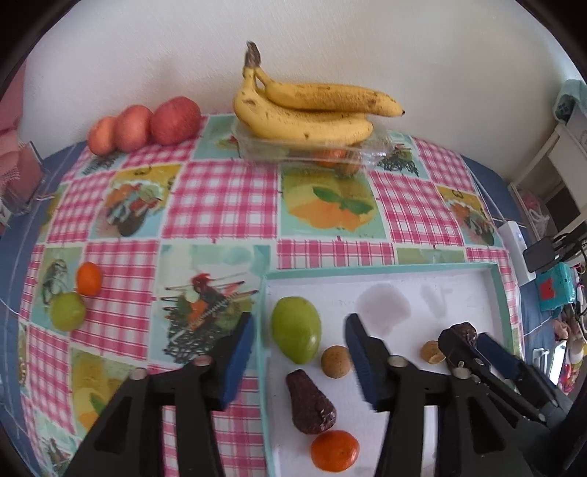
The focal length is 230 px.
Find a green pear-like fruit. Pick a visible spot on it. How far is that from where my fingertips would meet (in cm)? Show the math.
Where the fingertips would meet: pixel (296, 316), depth ≈ 13.1 cm
Green pear-like fruit: pixel (295, 328), depth ≈ 15.3 cm
Forward = object depth - fingertip depth = 15.3 - 13.1 = 2.2 cm
Right of the fingertips ≈ -0.1 cm
Down from the fingertips ≈ 1.5 cm
Straight-line distance = √(forward² + right² + down²) = √(2.2² + (-0.1)² + 1.5²) = 2.7 cm
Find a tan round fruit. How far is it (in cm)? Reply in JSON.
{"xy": [336, 361], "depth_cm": 15.6}
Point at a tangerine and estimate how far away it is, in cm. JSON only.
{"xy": [335, 450], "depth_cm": 11.8}
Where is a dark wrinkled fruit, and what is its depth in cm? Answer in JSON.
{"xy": [310, 404], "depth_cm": 13.5}
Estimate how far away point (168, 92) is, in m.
0.256
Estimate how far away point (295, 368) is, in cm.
16.9
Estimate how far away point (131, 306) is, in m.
0.174
